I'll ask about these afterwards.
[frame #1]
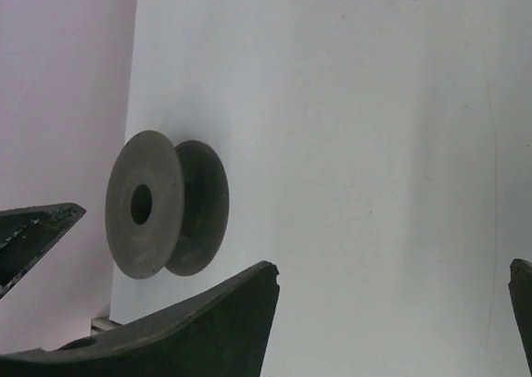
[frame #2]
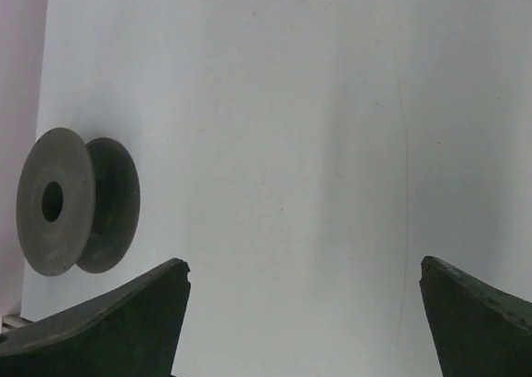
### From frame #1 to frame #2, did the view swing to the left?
No.

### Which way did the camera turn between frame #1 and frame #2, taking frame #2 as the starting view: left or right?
Left.

